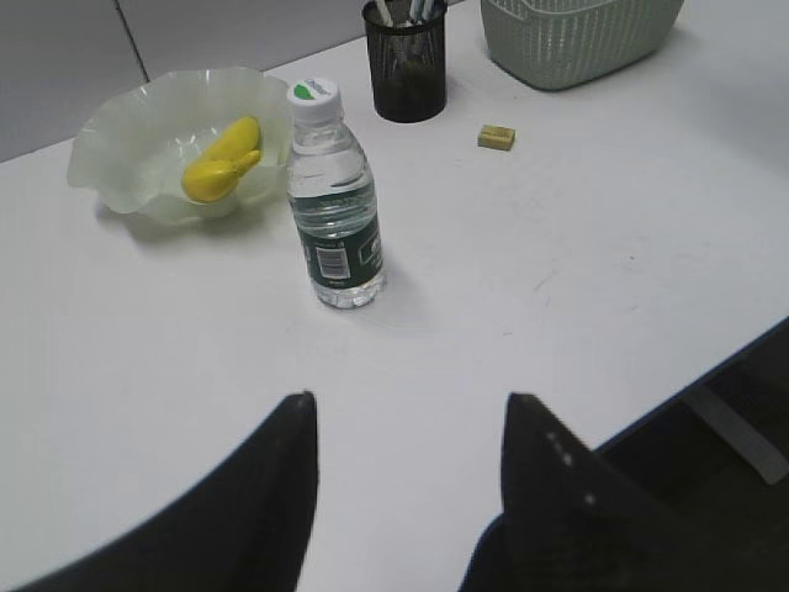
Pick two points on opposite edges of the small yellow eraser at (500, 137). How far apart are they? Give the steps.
Real span ≈ 3.4 cm
Opposite edges: (478, 134), (513, 140)
Span in the image = √((513 − 478)² + (140 − 134)²) = 36 px
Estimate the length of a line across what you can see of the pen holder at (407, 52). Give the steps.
Real span ≈ 7.5 cm
Opposite edges: (369, 61), (444, 61)
Span in the image = 444 − 369 = 75 px
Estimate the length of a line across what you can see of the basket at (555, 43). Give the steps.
Real span ≈ 17.9 cm
Opposite edges: (488, 45), (658, 45)
Span in the image = 658 − 488 = 170 px
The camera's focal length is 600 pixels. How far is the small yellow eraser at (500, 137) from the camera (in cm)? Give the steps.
Depth = focal length × real span ÷ span in the image = 600 × 3.4 ÷ 36 = 56.7 cm
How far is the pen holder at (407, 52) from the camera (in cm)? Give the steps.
Depth = focal length × real span ÷ span in the image = 600 × 7.5 ÷ 75 = 60.0 cm
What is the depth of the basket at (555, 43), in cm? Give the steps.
Depth = focal length × real span ÷ span in the image = 600 × 17.9 ÷ 170 = 63.2 cm
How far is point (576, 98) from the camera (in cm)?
63.4
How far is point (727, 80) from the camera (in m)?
0.632
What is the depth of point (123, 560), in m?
0.066
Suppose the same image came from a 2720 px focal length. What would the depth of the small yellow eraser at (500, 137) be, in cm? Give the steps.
Depth = focal length × real span ÷ span in the image = 2720 × 3.4 ÷ 36 = 256.9 cm
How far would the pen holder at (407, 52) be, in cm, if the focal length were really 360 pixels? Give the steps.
Depth = focal length × real span ÷ span in the image = 360 × 7.5 ÷ 75 = 36.0 cm
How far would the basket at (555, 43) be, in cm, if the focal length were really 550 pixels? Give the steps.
Depth = focal length × real span ÷ span in the image = 550 × 17.9 ÷ 170 = 57.9 cm
